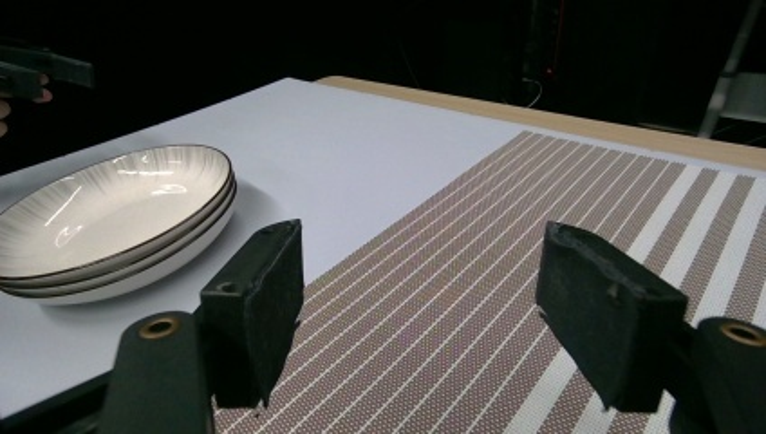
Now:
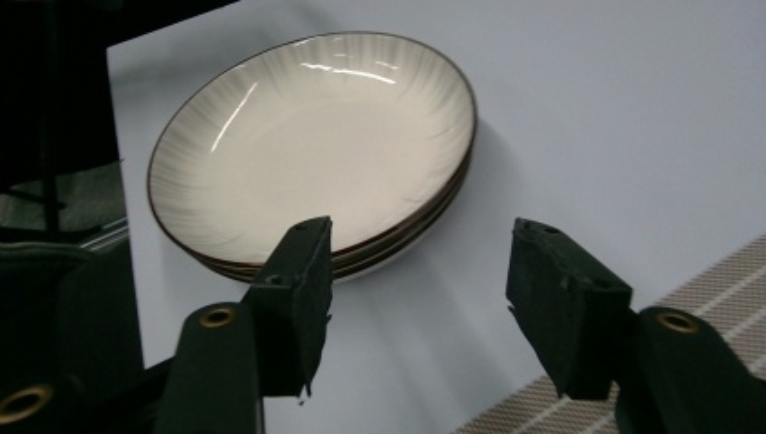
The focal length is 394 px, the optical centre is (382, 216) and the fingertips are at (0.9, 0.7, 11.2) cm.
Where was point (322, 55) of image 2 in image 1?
[138, 164]
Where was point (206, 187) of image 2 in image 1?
[31, 256]
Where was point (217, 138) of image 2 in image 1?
[44, 226]
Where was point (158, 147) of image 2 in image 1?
out of view
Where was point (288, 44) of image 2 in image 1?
[108, 160]
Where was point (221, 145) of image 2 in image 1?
[46, 230]
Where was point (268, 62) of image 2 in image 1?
[93, 174]
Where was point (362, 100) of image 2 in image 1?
[170, 189]
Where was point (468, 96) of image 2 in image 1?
[229, 166]
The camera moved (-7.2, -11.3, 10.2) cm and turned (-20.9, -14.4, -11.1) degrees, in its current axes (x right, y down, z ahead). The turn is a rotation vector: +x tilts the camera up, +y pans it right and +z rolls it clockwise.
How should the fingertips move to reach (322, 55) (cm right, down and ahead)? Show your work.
Same point in image 1: (138, 164)
Lens distortion: small
Without the rotation = (138, 164) rotated by (20.9, 14.4, 11.1) degrees = (264, -21)
Shift in y = -21 - 55 = -76 px
Pixels from centre = -21 - 216 = -237 px
Depth = (focal length · move down - pixels from centre · move ahead) / shift = (394 · (-11.3) - (-237) · 10.2) / (-76) = (-4452.2 - (-2417.4)) / (-76) = -2034.8 / (-76) = 26.8 cm
Right of the camera = (x - centre x) · depth / focal length = (322 - 382) · 26.8 / 394 = -4.1 cm
Down from the camera = (y - centre y) · depth / focal length = (55 - 216) · 26.8 / 394 = -11.0 cm
From the fingertips = (right, down, depth) - fingertips = (-4.1, -11.0, 26.8) - (0.9, 0.7, 11.2) = (-5.0, -11.7, 15.6) cm
Between the fingers? no
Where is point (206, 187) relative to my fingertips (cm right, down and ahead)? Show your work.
Same point in image 1: (31, 256)
Lens distortion: small
Without the rotation = (31, 256) rotated by (20.9, 14.4, 11.1) degrees = (177, 62)
Shift in y = 62 - 187 = -125 px
Pixels from centre = 62 - 216 = -154 px
Depth = (focal length · move down - pixels from centre · move ahead) / shift = (394 · (-11.3) - (-154) · 10.2) / (-125) = (-4452.2 - (-1570.8)) / (-125) = -2881.4 / (-125) = 23.1 cm
Right of the camera = (x - centre x) · depth / focal length = (206 - 382) · 23.1 / 394 = -10.3 cm
Down from the camera = (y - centre y) · depth / focal length = (187 - 216) · 23.1 / 394 = -1.7 cm
From the fingertips = (right, down, depth) - fingertips = (-10.3, -1.7, 23.1) - (0.9, 0.7, 11.2) = (-11.2, -2.4, 11.9) cm
Between the fingers? no
